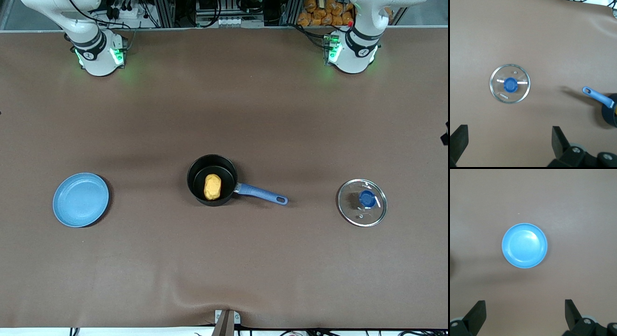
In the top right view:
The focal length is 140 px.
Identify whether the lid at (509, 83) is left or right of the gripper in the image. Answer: I'd say left.
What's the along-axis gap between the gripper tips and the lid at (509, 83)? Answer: Around 0.410 m forward.
